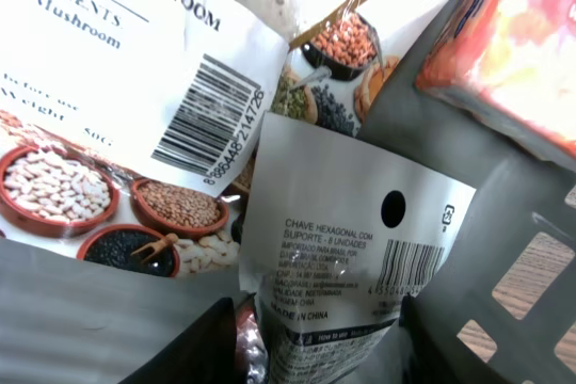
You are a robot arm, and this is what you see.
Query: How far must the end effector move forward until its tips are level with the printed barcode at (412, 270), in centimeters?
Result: 1cm along the approach axis.
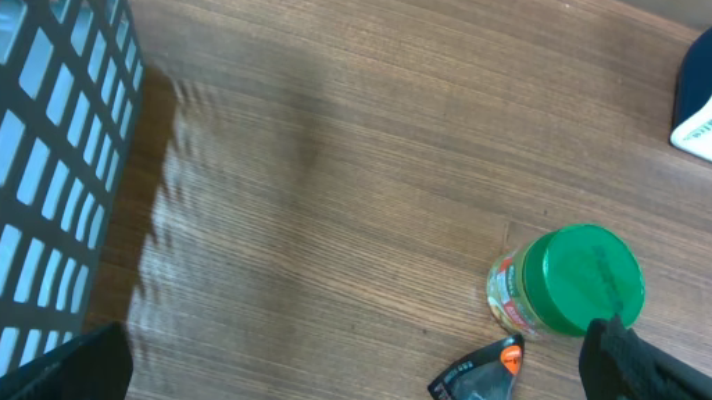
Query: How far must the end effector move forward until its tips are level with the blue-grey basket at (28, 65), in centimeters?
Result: 10cm along the approach axis.
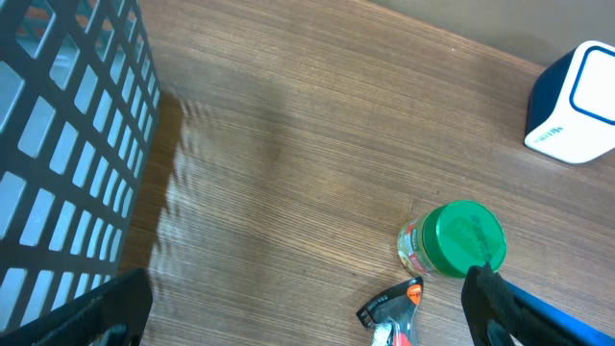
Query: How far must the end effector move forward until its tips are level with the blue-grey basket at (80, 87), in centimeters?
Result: 10cm along the approach axis.
